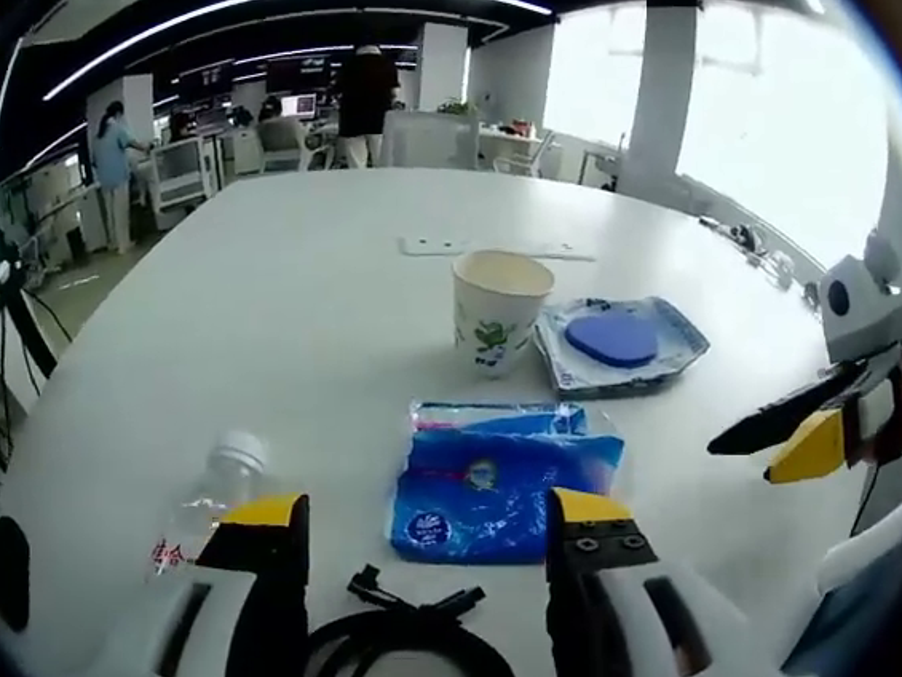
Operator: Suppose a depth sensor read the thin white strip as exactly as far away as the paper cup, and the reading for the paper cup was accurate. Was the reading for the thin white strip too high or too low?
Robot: too low
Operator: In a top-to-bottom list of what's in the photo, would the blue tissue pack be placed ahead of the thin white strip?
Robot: no
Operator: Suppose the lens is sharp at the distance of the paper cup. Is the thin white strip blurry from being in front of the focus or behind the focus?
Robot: behind the focus
